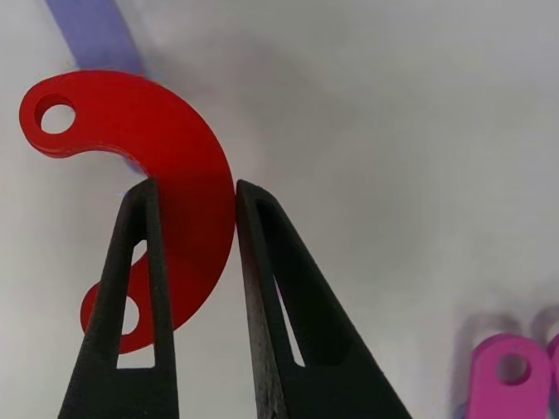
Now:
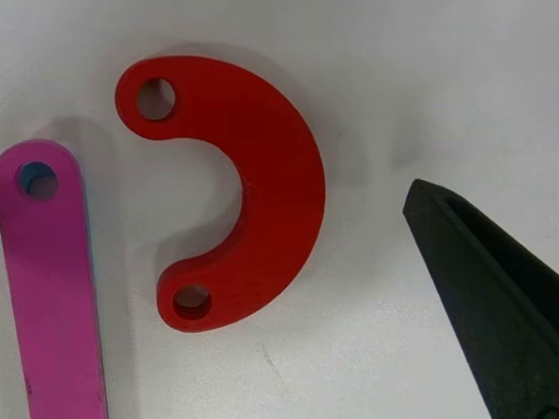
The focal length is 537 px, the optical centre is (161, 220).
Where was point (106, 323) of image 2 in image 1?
out of view
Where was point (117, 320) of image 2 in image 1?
out of view
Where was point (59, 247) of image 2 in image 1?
out of view
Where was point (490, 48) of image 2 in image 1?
hidden
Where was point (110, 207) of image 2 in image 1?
out of view
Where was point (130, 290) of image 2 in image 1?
out of view
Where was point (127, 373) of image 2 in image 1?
out of view
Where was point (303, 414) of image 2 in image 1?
out of view
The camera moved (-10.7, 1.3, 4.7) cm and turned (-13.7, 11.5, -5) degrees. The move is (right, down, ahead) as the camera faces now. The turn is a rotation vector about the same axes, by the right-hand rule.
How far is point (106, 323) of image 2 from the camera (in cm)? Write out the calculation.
In image 1: out of view, so can't triangulate
Estimated depth ≈ 14.3 cm
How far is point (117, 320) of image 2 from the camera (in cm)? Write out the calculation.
In image 1: out of view, so can't triangulate
Estimated depth ≈ 14.2 cm
